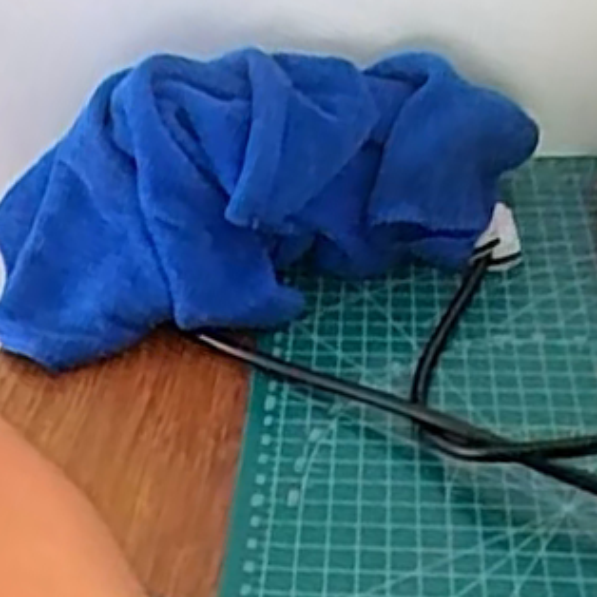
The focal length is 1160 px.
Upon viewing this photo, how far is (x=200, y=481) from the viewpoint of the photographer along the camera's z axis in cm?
42.7

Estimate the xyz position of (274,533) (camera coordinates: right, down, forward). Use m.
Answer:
(-0.008, 0.079, 0.400)

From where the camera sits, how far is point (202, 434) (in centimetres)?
44.3

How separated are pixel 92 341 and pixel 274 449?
9.8cm

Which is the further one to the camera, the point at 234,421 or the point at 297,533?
the point at 234,421

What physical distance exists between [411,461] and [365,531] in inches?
1.49

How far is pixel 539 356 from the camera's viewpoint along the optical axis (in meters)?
0.47

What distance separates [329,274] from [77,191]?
11.8 cm

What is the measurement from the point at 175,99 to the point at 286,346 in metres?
0.11

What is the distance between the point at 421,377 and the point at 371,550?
0.291 feet

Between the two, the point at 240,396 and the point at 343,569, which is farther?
the point at 240,396

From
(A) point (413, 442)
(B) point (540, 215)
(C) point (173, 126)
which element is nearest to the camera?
(A) point (413, 442)

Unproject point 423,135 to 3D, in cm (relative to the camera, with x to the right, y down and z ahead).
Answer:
(5.3, -6.9, 49.3)

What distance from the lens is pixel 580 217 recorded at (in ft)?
1.80

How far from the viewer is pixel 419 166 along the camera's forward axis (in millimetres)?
493

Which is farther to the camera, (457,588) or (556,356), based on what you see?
(556,356)

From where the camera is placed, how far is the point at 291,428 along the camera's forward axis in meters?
0.44

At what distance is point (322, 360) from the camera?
0.47 metres

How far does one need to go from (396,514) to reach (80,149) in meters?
0.21

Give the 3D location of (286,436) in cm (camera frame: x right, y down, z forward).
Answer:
(-0.5, 5.1, 43.8)

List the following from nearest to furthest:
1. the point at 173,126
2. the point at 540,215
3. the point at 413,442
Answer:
the point at 413,442 < the point at 173,126 < the point at 540,215

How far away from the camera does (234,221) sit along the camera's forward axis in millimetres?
481

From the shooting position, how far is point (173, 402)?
1.499ft
